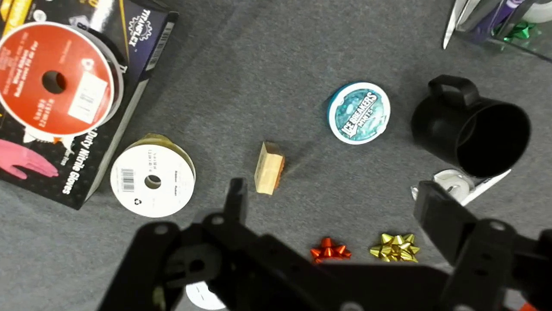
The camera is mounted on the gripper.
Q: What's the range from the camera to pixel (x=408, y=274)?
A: Looks like 3.6 inches.
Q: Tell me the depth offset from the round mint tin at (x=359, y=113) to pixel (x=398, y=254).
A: Roughly 3.5 inches farther from the camera.
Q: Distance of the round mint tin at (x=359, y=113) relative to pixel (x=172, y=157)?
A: They're about 9.3 inches apart.
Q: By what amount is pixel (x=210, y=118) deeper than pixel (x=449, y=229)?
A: Looks like 10.2 inches.
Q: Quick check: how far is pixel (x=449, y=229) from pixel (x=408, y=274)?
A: 2.1 inches or so.
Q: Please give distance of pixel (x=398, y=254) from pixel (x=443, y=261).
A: Around 3.6 inches.
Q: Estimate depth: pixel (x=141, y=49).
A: It's 11.9 inches away.
